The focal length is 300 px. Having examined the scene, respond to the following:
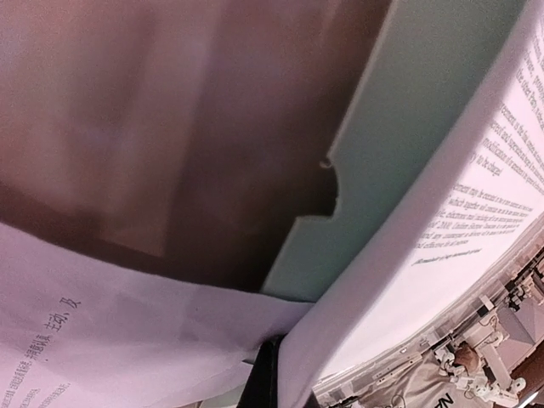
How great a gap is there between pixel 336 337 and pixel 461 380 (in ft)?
3.25

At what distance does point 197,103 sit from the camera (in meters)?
0.05

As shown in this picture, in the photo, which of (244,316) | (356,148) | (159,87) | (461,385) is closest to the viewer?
(159,87)

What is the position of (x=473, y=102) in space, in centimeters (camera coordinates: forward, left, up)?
(6.5, -5.4, 2.7)

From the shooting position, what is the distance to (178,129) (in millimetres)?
47

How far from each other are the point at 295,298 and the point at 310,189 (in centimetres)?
4.2

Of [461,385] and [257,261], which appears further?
[461,385]

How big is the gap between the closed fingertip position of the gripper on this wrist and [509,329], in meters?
3.68

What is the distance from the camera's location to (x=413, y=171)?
0.07 m

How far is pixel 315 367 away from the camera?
7.5 cm

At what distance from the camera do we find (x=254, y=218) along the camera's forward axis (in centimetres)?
6.4

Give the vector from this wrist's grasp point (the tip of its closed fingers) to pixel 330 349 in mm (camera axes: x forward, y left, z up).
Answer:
(-20, -14, 11)

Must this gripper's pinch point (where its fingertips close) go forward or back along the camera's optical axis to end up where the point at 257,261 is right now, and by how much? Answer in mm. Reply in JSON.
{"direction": "back", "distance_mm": 22}

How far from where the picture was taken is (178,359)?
9.2cm

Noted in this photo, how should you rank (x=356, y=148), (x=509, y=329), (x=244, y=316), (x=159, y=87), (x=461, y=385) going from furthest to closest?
(x=509, y=329)
(x=461, y=385)
(x=244, y=316)
(x=356, y=148)
(x=159, y=87)

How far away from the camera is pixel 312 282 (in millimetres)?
88

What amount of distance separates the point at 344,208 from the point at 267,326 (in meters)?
0.05

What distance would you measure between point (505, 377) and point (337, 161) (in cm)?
106.3

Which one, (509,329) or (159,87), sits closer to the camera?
(159,87)

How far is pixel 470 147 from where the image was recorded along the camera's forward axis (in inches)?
2.69

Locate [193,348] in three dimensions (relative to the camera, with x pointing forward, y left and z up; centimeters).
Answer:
(9.0, 2.6, -4.8)

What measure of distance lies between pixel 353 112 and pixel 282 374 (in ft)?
0.22

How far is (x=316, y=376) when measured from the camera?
0.07 metres

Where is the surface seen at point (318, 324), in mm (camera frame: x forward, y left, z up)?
(83, -13, -35)

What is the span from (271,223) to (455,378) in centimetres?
101.6

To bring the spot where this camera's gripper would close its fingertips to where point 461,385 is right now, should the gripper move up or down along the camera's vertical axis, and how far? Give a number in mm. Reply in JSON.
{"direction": "down", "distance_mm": 519}

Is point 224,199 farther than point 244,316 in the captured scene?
No
